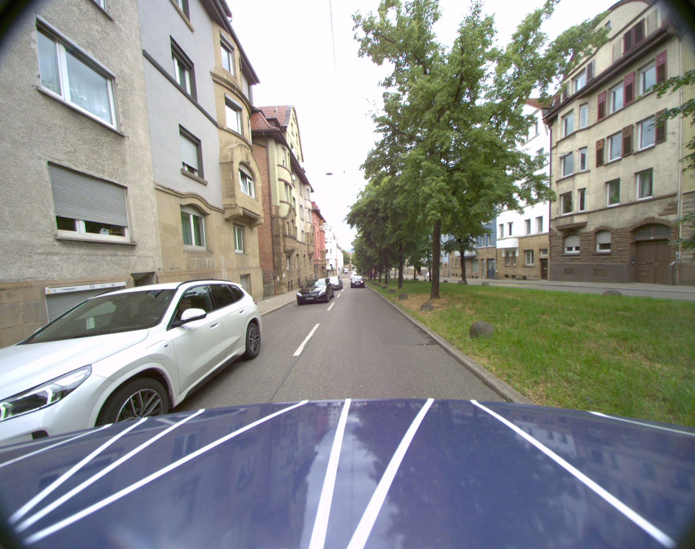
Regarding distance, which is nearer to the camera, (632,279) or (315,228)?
(632,279)

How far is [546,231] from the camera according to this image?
22.5 meters

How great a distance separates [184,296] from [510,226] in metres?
31.9

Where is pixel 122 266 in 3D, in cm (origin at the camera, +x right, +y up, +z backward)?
(-651, 30, -701)

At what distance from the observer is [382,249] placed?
1189 inches

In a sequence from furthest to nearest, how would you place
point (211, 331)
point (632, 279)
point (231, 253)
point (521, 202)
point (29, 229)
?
point (521, 202) → point (632, 279) → point (231, 253) → point (29, 229) → point (211, 331)

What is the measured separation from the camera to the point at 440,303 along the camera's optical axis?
7286mm

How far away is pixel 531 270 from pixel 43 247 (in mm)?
31729

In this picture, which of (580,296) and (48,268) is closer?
(48,268)

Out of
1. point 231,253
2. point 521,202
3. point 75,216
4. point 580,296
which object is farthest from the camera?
point 521,202

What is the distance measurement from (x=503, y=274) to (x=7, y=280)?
32457mm

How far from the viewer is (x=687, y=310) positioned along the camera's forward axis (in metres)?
4.48

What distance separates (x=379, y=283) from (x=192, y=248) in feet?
37.8

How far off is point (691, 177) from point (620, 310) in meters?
2.42

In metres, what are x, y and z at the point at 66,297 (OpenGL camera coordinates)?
(-6.52, -0.47, -5.62)

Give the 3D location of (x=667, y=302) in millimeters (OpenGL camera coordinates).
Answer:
(6982, -553, -5343)

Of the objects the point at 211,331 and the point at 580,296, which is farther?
the point at 580,296

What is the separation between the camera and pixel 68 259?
5.72m

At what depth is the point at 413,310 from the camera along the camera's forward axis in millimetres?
6917

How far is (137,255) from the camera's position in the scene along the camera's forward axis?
7548mm

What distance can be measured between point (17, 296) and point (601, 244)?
28049 mm

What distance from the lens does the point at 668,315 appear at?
14.7 ft

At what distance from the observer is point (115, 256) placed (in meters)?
6.82
